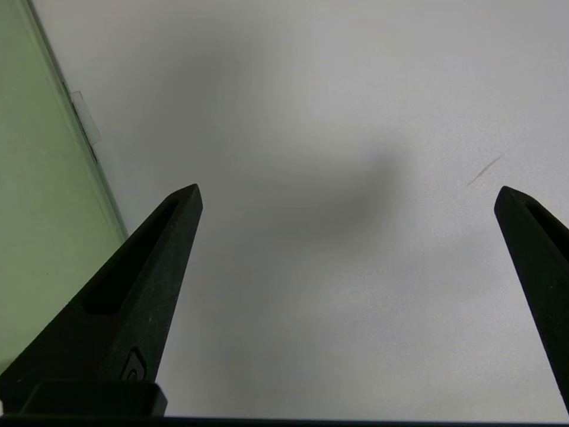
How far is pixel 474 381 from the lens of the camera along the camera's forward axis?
0.21 meters

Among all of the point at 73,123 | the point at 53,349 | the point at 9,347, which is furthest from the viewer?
the point at 9,347

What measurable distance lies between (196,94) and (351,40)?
8.9 centimetres

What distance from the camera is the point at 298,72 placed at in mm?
207

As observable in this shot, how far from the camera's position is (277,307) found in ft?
0.73

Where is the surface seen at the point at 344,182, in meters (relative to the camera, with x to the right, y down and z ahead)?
(0.033, -0.017, 0.208)

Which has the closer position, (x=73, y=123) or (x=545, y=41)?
(x=545, y=41)

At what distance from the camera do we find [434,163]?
0.652 feet

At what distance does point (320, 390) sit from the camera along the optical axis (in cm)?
22.4

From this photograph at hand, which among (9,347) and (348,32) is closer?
(348,32)

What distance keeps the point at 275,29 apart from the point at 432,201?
125 millimetres

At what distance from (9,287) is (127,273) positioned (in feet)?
0.70

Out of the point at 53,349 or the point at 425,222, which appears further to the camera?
the point at 425,222

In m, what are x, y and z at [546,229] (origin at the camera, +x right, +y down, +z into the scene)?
(0.066, 0.004, 0.092)

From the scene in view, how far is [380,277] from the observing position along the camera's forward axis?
210mm

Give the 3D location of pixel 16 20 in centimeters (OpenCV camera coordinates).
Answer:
(-15.1, -11.0, 23.0)

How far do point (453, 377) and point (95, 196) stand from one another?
0.758 feet

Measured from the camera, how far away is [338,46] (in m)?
0.20

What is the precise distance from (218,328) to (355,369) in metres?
0.08

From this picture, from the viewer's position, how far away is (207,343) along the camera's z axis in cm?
23.3

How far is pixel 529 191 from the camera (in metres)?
0.19

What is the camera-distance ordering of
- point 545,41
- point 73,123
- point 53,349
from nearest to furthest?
point 53,349 → point 545,41 → point 73,123

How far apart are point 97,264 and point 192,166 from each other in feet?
0.28
